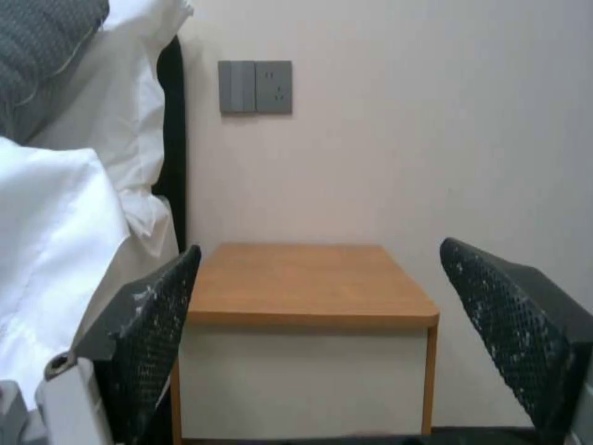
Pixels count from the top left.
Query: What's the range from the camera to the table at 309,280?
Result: 0.522 m or so.
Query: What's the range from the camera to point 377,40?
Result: 0.664 m or so.
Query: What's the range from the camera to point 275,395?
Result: 0.451 m or so.
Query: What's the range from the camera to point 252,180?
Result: 0.726 m or so.
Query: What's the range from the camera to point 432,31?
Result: 0.657 m or so.
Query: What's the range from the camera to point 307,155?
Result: 0.716 m or so.
